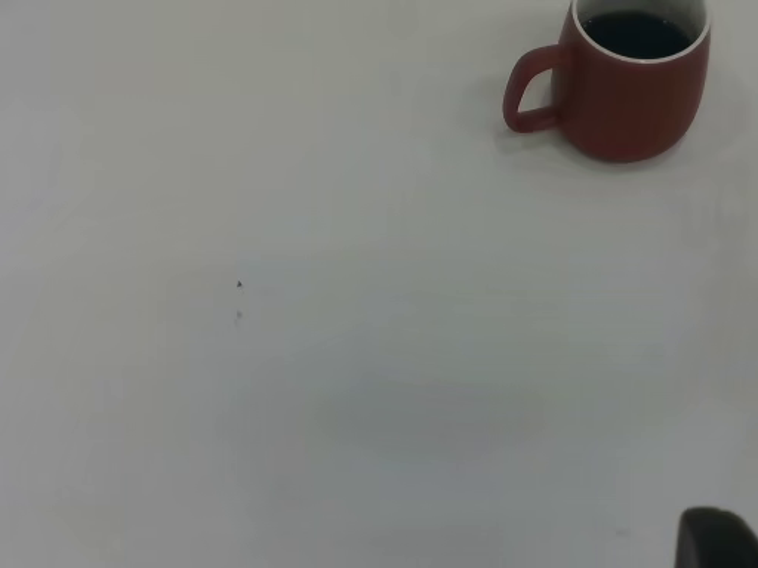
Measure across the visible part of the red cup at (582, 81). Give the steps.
Actual span ≈ 11.5 cm
Edge pixels: (510, 81), (703, 81)
Apparent span = 703 - 510 = 193 px
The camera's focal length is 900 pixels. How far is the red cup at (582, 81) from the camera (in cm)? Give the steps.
Distance = focal length × actual span / apparent span = 900 × 11.5 / 193 = 53.6 cm
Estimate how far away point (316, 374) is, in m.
0.530
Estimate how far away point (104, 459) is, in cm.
51.0
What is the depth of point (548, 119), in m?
0.585
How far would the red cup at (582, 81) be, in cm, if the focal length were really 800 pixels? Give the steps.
Distance = focal length × actual span / apparent span = 800 × 11.5 / 193 = 47.7 cm
